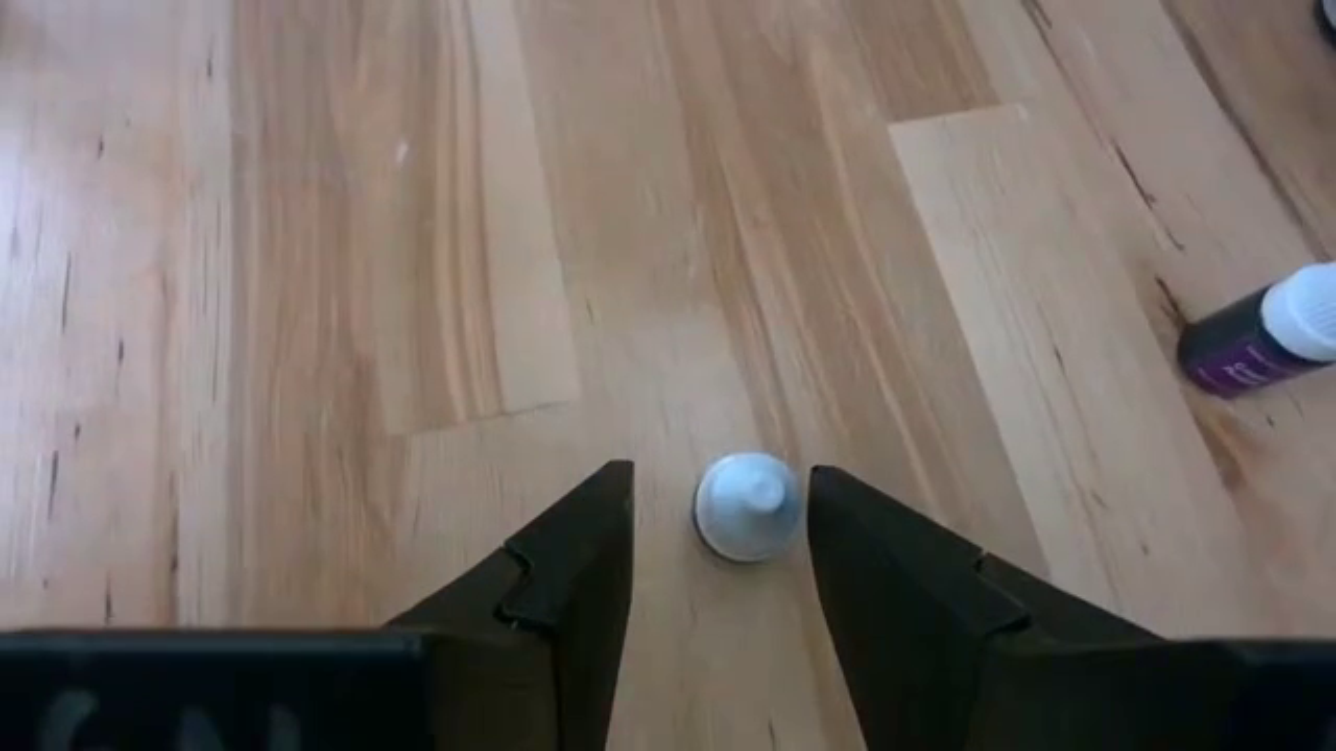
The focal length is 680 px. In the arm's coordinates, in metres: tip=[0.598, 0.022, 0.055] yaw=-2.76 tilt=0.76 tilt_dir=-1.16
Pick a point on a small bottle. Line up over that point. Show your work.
Small bottle: at (1263, 341)
Where the gripper would land: (730, 523)
Error right in the image ≈ 0.103 m
Error up in the image ≈ 0.032 m
Image right, in the arm's axes = (cos(yaw), sin(yaw)) = (cos(-2.76), sin(-2.76)) = (-0.928, -0.372)
Image up, in the arm's axes = (-sin(yaw), cos(yaw)) = (0.372, -0.928)
Move = error right · image right + error up · image up = 0.103 · (-0.928, -0.372) + 0.032 · (0.372, -0.928) = (-0.084, -0.068) m
New position = tip + move = (0.598, 0.022) + (-0.084, -0.068) = (0.514, -0.046) m
Length of the move = √((-0.084)² + (-0.068)²) = 0.108 m
Lined up already (within 0.02 m)? 0.108 ≥ 0.02, so no
